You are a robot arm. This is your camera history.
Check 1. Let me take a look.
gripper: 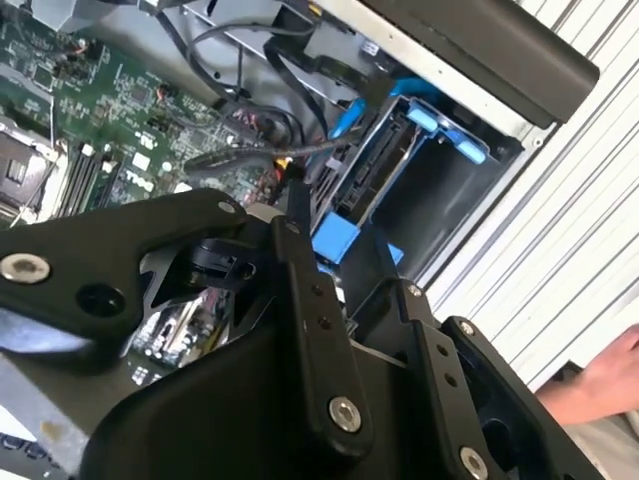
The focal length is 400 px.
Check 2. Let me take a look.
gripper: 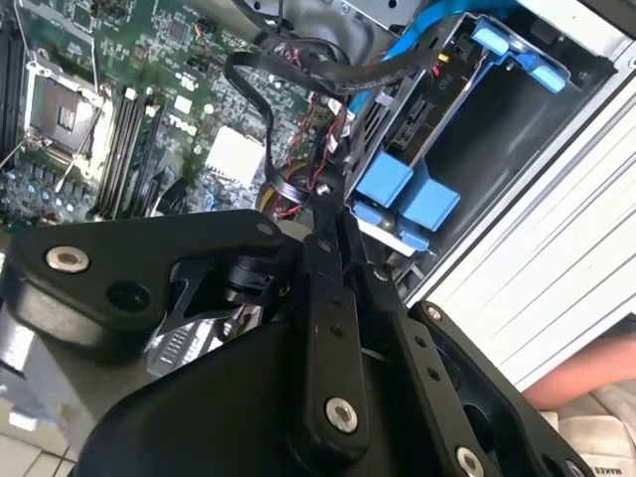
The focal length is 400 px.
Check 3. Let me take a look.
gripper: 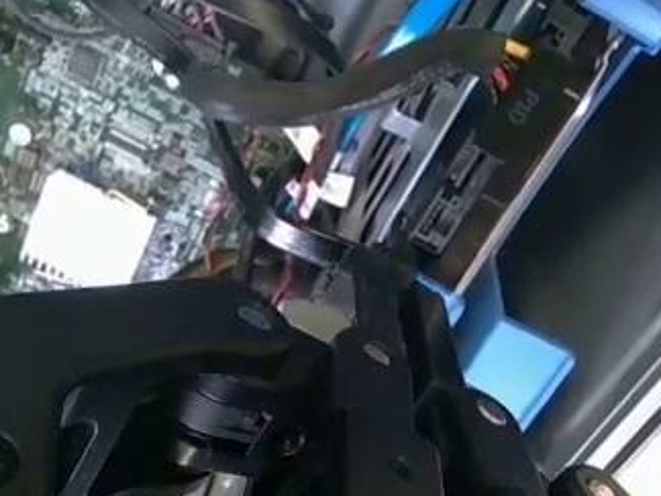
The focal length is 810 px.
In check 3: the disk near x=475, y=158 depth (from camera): 17 cm
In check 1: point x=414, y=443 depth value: 8 cm
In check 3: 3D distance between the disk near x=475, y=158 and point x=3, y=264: 24 cm
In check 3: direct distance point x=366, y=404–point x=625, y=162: 18 cm
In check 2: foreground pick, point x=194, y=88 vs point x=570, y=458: point x=570, y=458
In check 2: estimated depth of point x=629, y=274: 39 cm
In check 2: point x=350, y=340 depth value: 8 cm
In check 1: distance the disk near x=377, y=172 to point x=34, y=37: 31 cm
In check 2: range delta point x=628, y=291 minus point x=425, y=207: 18 cm
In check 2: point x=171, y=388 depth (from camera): 6 cm
